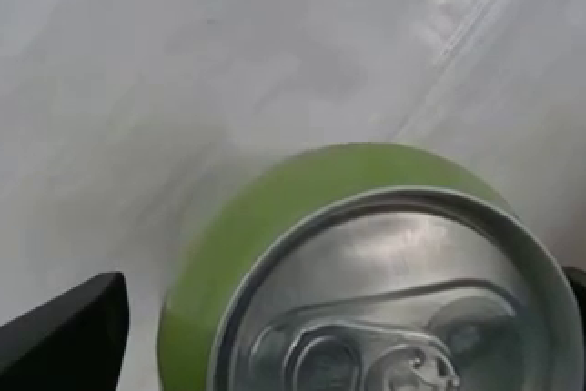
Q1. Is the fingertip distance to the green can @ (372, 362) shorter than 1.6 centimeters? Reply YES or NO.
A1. NO

